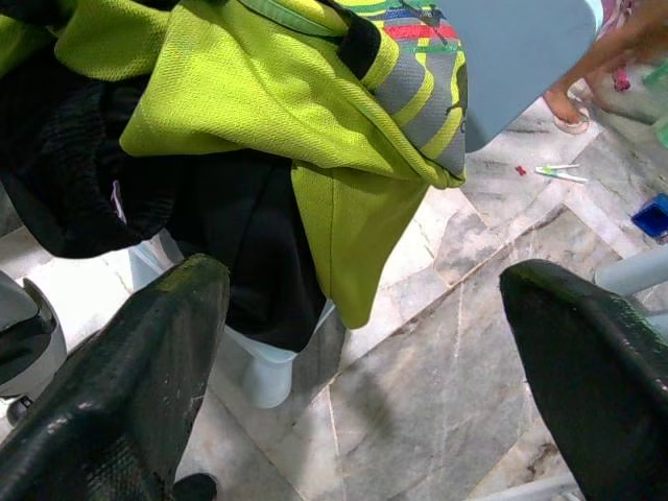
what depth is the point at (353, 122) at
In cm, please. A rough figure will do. Approx. 22 cm.
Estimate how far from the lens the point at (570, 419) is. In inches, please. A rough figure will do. Approx. 3 in.
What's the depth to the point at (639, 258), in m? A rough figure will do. Approx. 0.90 m.
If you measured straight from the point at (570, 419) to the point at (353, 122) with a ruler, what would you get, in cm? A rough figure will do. Approx. 18 cm.
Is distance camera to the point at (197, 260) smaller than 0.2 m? Yes.
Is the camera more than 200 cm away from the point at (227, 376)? No.
